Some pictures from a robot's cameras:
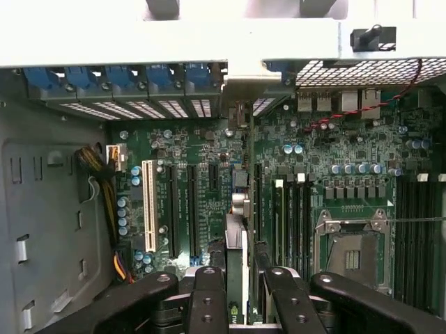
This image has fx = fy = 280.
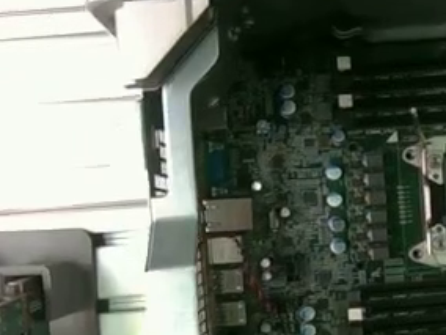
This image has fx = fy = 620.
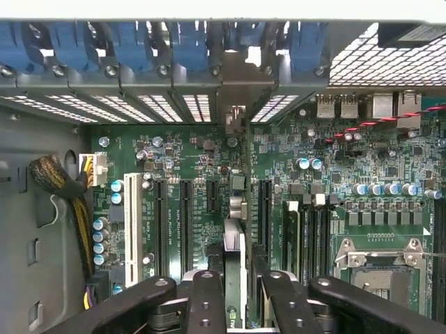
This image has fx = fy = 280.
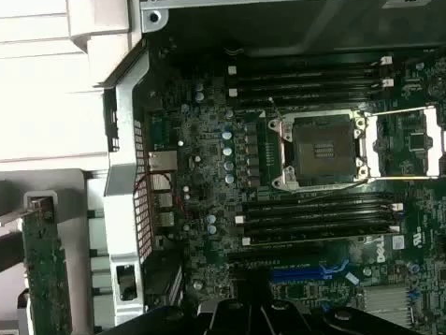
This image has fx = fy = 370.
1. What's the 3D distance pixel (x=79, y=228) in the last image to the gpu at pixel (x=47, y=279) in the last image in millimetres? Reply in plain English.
That's roughly 67 mm.
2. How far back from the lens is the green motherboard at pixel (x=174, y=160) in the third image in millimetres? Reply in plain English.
Somewhere near 215 mm.
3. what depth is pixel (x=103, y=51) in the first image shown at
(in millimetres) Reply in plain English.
It's about 111 mm away.
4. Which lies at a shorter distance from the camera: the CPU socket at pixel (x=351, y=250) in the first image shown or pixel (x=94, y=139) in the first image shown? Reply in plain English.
Pixel (x=94, y=139) in the first image shown, by the look of it.
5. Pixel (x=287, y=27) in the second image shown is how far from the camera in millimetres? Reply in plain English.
The depth is 319 mm.
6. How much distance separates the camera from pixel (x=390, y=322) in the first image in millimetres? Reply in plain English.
79 mm or so.
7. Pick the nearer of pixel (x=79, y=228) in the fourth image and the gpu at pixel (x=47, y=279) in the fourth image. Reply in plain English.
That's the gpu at pixel (x=47, y=279) in the fourth image.
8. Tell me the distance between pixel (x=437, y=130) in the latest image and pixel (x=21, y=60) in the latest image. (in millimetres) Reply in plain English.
Best guess: 392 mm.
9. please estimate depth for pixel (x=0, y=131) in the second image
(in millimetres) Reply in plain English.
It's about 394 mm away.
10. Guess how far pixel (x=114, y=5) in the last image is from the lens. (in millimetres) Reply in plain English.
Estimated at 200 mm.
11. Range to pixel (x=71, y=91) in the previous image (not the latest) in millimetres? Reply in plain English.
115 mm or so.
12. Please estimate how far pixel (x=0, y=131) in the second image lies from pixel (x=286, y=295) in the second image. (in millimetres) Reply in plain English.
I'd say 197 mm.
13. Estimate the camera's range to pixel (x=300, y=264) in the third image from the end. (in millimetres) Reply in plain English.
Roughly 344 mm.
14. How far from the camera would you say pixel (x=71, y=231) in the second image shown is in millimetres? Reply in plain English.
About 377 mm from the camera.
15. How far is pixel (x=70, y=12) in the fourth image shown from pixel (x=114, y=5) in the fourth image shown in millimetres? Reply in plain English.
26 mm or so.
